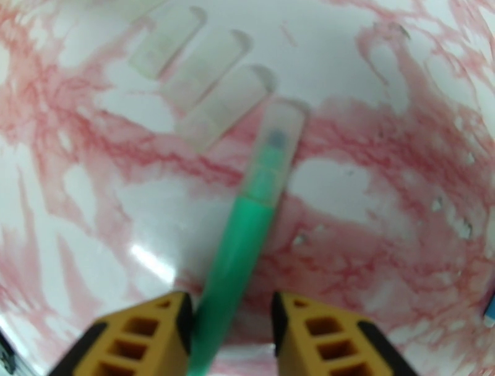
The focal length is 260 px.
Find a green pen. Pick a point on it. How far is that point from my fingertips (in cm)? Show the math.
Where the fingertips would meet: pixel (239, 306), depth ~ 9.0 cm
Green pen: pixel (232, 266), depth ~ 8.6 cm
Ahead = object depth - fingertip depth = 8.6 - 9.0 = -0.4 cm
Right of the fingertips ~ -0.3 cm
Down from the fingertips ~ -1.8 cm
Distance = sqrt(ahead**2 + right**2 + down**2) = sqrt((-0.4)**2 + (-0.3)**2 + (-1.8)**2) = 1.9 cm
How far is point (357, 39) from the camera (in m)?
0.095
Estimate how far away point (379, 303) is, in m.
0.091
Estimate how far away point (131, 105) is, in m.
0.106
